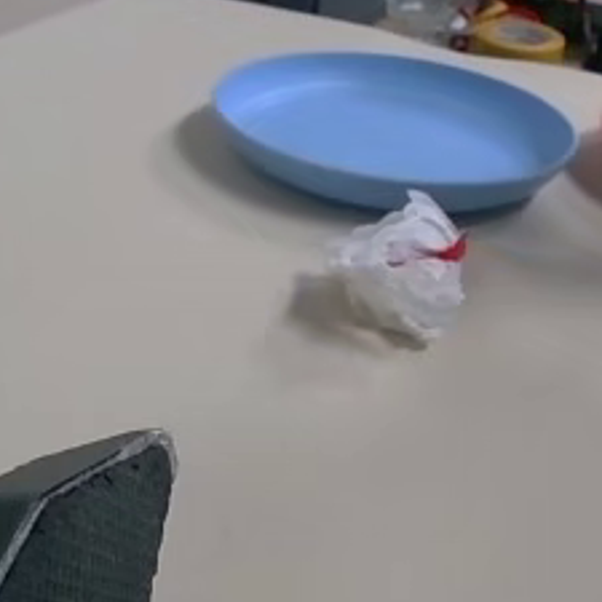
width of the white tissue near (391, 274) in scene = 5.0 centimeters
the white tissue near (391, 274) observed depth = 39.7 centimeters
